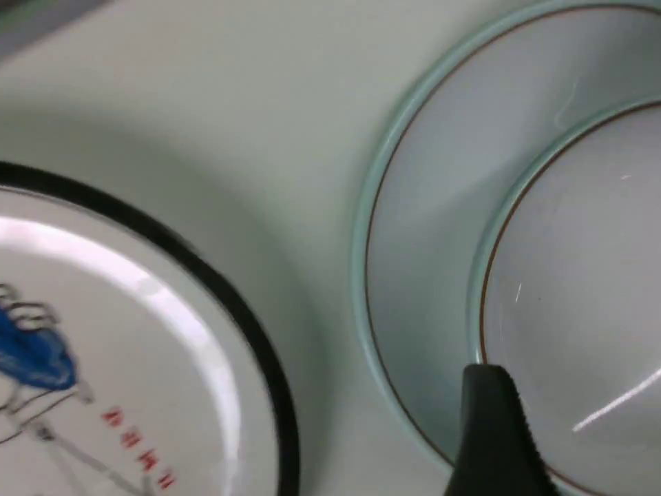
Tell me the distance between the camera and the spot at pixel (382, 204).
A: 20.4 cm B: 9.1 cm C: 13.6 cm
A
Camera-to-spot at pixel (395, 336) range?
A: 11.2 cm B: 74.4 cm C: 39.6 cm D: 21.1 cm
D
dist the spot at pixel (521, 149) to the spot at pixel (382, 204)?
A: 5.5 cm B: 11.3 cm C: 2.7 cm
A
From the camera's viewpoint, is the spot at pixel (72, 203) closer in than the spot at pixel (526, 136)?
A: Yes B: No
A
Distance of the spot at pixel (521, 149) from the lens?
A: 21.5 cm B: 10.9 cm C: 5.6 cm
A
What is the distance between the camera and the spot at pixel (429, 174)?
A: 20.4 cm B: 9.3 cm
A
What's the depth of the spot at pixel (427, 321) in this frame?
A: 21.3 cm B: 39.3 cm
A
